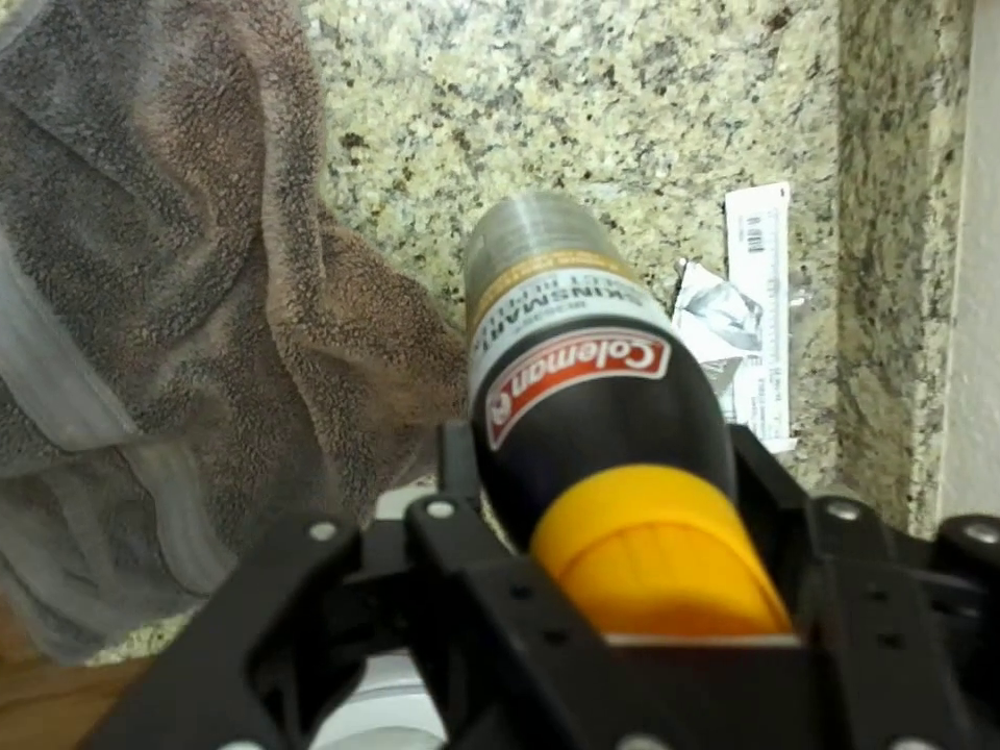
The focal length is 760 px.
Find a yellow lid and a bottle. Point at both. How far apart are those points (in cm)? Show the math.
Yellow lid: at (657, 541), depth ~ 11.1 cm
Bottle: at (584, 364), depth ~ 14.6 cm
Offset across the image ~ 2.7 cm
Depth offset = 14.6 - 11.1 = 3.5 cm
Straight-line distance = sqrt(offset across the image**2 + depth offset**2) = sqrt(2.7**2 + 3.5**2) = 4.4 cm
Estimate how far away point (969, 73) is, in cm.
34.4
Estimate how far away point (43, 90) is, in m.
0.338
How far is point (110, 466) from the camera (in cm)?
44.6
